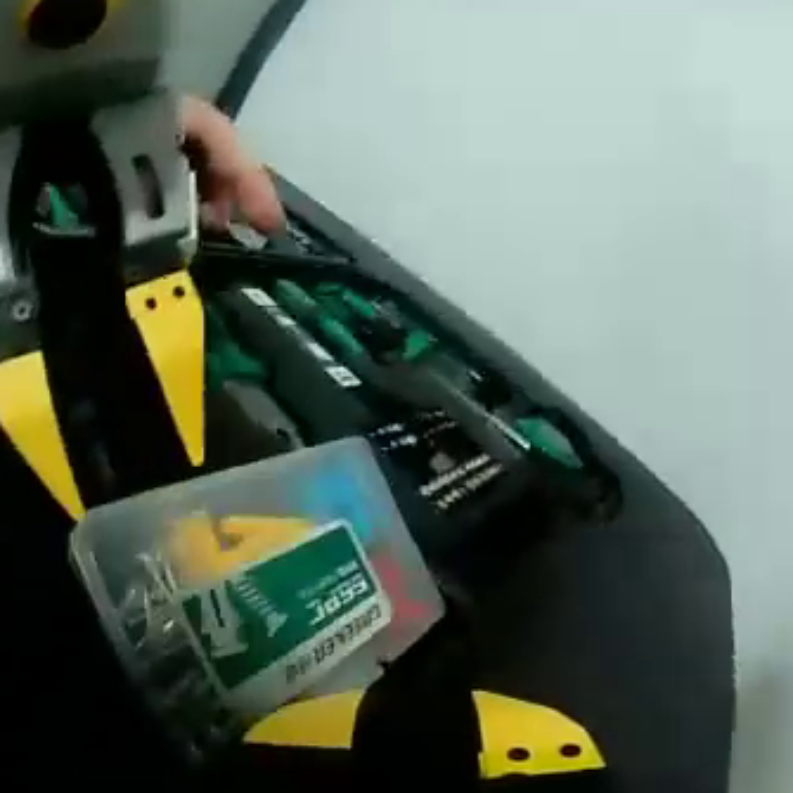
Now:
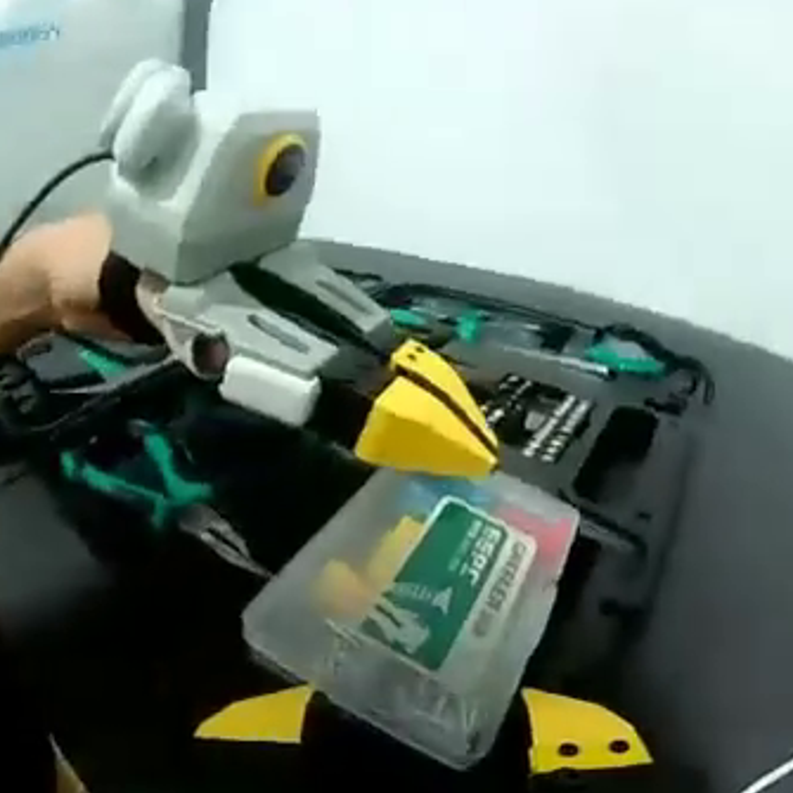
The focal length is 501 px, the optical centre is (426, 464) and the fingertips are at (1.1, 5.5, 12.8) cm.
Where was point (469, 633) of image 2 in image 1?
[280, 670]
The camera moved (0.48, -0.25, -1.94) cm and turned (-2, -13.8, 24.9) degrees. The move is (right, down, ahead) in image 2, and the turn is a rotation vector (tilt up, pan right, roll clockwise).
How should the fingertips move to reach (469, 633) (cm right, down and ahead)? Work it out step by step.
Same point in image 1: (280, 670)
Lens distortion: too large to triangulate
Depth ≈ 14.0 cm
Right of the camera ≈ 1.3 cm
Down from the camera ≈ 4.9 cm
Offset = (right, down, depth) - fingertips = (1.3, 4.9, 14.0) - (1.1, 5.5, 12.8) = (0.2, -0.6, 1.2) cm
If I closed now, would that point be between the fingertips? maybe
